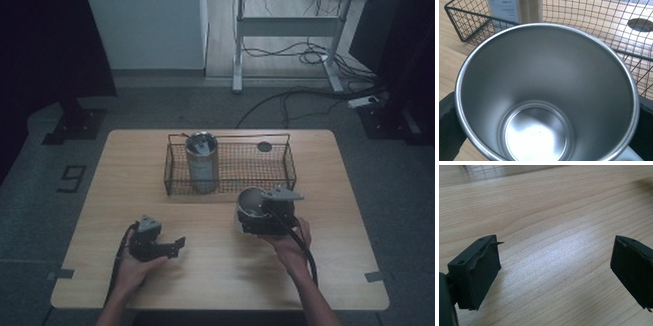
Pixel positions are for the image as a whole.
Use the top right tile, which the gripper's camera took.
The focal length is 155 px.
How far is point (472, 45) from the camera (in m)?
0.319
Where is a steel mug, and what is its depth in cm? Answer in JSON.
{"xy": [544, 99], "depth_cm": 11.9}
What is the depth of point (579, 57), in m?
0.093
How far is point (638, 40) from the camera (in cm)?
28.4
